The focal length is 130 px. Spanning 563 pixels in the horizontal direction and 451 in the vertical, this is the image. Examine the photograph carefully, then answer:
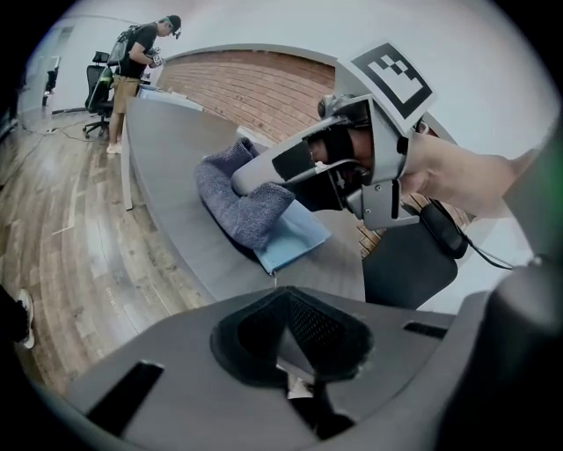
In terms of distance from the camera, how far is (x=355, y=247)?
11.90 inches

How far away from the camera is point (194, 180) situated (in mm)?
155

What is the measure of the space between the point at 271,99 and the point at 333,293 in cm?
113.5

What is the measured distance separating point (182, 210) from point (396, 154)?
200 mm

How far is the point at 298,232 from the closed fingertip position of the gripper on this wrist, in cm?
8.5

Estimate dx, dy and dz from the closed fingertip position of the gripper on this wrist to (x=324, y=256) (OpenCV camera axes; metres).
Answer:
(0.054, -0.002, 0.085)

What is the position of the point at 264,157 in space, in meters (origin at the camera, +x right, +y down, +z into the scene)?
(-0.017, -0.057, 0.108)

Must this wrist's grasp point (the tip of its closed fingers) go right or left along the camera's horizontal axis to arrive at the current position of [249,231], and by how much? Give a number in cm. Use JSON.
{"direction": "left", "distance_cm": 4.1}

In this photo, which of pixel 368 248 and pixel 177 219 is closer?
pixel 177 219

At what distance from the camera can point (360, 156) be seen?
104mm

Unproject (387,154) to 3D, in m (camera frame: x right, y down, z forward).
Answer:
(0.084, -0.055, 0.084)

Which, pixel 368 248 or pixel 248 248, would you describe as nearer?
pixel 248 248

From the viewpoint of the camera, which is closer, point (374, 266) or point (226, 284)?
point (226, 284)

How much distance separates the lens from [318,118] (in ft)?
2.188

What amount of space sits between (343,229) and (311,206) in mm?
232

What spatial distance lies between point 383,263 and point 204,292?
0.696 meters

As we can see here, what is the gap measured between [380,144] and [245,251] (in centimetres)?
15.0

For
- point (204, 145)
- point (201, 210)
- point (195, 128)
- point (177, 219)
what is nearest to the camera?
point (177, 219)

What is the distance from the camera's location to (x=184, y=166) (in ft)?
0.526

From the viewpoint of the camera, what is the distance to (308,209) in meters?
0.164

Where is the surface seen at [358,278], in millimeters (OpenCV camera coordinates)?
(131, 98, 204)

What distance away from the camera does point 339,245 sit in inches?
10.16

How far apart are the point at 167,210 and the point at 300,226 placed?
0.167 m

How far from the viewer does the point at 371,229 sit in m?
0.125

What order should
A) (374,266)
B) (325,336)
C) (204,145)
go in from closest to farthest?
(325,336) < (204,145) < (374,266)

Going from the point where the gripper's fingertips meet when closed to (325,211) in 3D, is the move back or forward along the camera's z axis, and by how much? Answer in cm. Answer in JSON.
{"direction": "forward", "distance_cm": 26.1}

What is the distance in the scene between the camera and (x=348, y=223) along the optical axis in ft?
1.455
